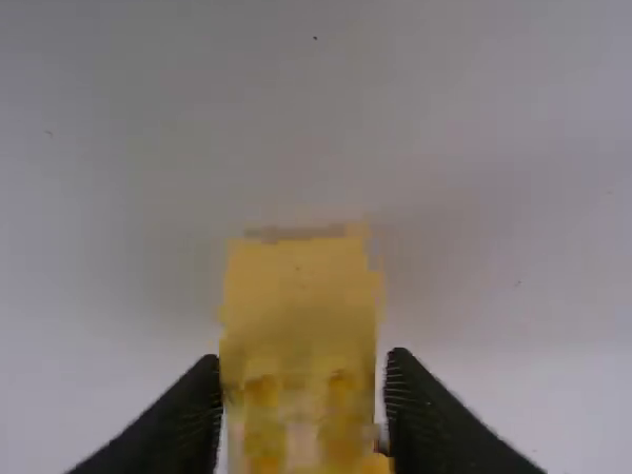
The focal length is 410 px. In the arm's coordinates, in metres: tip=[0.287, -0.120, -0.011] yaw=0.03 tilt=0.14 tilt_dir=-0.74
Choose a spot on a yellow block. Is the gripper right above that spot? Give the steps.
Yellow block: pixel (300, 310)
Spot straight below the gripper: (306, 374)
Gap right in the image ≈ -0.001 m
Gap up in the image ≈ 0.021 m
Image right, in the arm's axes = (cos(yaw), sin(yaw)) = (cos(0.03), sin(0.03)) = (1.000, 0.030)
Image up, in the arm's axes = (-sin(yaw), cos(yaw)) = (-0.030, 1.000)
Move = gap right × image right + gap up × image up = -0.001 × (1.000, 0.030) + 0.021 × (-0.030, 1.000) = (-0.002, 0.021) m
Target = tip + move = (0.287, -0.120) + (-0.002, 0.021) = (0.285, -0.099) m
Length of the move = √((-0.002)² + 0.021²) = 0.021 m
Lined up (within 0.02 m)? 0.021 ≥ 0.02, so no
